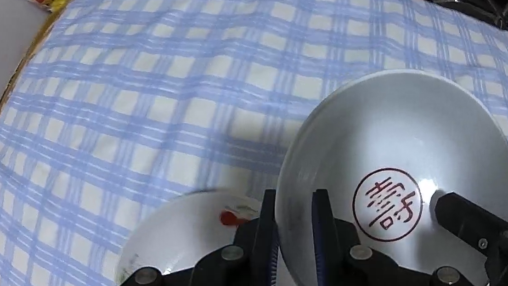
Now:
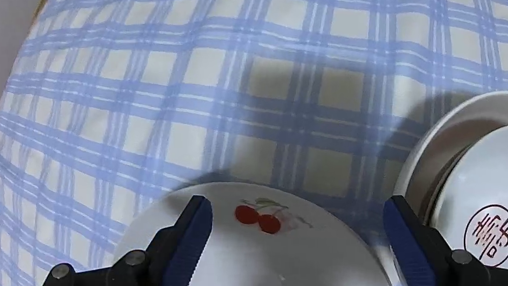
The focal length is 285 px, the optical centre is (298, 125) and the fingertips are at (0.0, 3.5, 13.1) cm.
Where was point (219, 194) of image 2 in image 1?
[208, 202]
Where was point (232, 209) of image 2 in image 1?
[217, 213]
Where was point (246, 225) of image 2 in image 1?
[228, 226]
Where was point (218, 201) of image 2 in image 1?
[208, 207]
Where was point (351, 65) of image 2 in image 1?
[305, 119]
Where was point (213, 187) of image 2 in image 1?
[204, 197]
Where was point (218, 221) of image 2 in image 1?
[205, 223]
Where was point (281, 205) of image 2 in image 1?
[253, 210]
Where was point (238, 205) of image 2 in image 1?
[222, 210]
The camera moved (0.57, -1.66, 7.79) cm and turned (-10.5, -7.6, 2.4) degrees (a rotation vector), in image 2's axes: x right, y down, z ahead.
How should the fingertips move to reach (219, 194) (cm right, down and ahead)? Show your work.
Same point in image 1: (208, 202)
Lens distortion: small
Without the rotation = (208, 202) rotated by (10.5, 7.6, -2.4) degrees = (252, 149)
Parallax in y = 149 - 194 = -45 px
Pixels from centre = 149 - 125 = 24 px
Depth = (focal length · move down - pixels from centre · move ahead) / parallax = (285 · (-1.66) - 24 · 7.79) / (-45) = (-473.1 - 186.96) / (-45) = -660.06 / (-45) = 14.7 cm
Right of the camera ≈ -4.3 cm
Down from the camera ≈ 3.7 cm
From the fingertips = (right, down, depth) - fingertips = (-4.3, 3.7, 14.7) - (0.0, 3.5, 13.1) = (-4.3, 0.2, 1.6) cm
Between the fingers? no
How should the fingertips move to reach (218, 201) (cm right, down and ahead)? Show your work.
Same point in image 1: (208, 207)
Lens distortion: small
Without the rotation = (208, 207) rotated by (10.5, 7.6, -2.4) degrees = (253, 154)
Parallax in y = 154 - 201 = -47 px
Pixels from centre = 154 - 125 = 29 px
Depth = (focal length · move down - pixels from centre · move ahead) / parallax = (285 · (-1.66) - 29 · 7.79) / (-47) = (-473.1 - 225.91) / (-47) = -699.01 / (-47) = 14.9 cm
Right of the camera ≈ -4.4 cm
Down from the camera ≈ 4.2 cm
From the fingertips = (right, down, depth) - fingertips = (-4.4, 4.2, 14.9) - (0.0, 3.5, 13.1) = (-4.4, 0.7, 1.8) cm
Between the fingers? no
